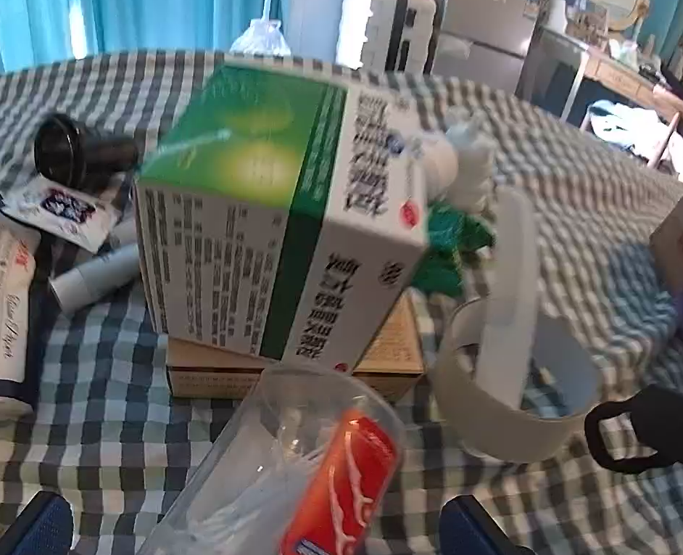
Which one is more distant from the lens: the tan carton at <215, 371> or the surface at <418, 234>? tan carton at <215, 371>
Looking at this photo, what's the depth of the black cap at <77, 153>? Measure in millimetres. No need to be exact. 239
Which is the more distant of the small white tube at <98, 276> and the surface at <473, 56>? surface at <473, 56>
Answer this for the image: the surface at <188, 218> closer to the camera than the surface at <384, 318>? yep
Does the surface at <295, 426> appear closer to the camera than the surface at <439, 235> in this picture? yep
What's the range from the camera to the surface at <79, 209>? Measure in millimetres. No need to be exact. 225
